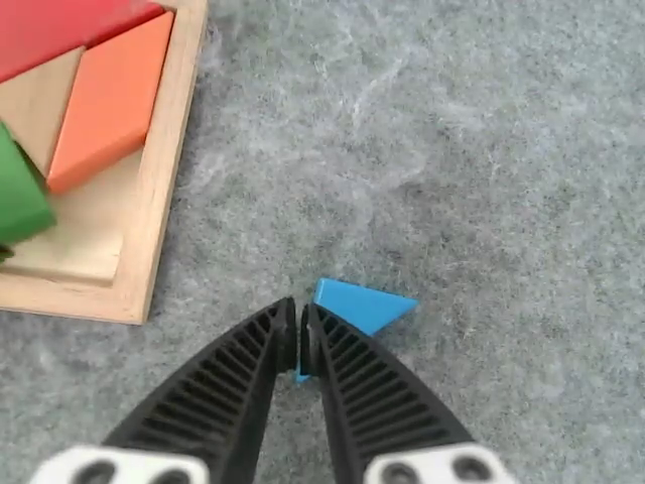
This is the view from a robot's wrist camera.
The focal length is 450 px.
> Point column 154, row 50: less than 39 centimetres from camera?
yes
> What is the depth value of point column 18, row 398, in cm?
approximately 13 centimetres
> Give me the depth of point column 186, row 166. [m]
approximately 0.16 metres
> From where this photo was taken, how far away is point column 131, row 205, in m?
approximately 0.14 metres
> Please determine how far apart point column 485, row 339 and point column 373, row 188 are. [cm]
approximately 7 centimetres
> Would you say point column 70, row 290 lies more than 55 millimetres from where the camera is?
yes
